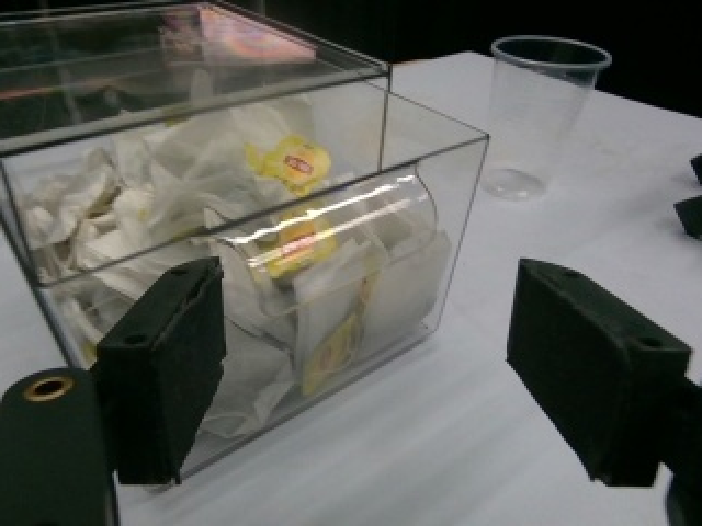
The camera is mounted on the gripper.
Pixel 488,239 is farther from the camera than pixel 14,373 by 101 millimetres.
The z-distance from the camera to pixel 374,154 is 218 millimetres.
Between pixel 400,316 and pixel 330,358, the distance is 36 millimetres.
